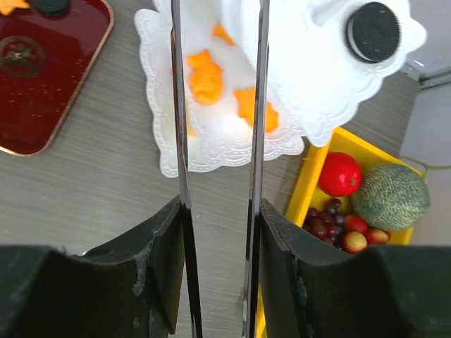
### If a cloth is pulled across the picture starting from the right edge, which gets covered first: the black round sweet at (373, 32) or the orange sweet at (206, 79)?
The black round sweet

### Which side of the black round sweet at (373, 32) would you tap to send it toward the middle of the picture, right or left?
Right

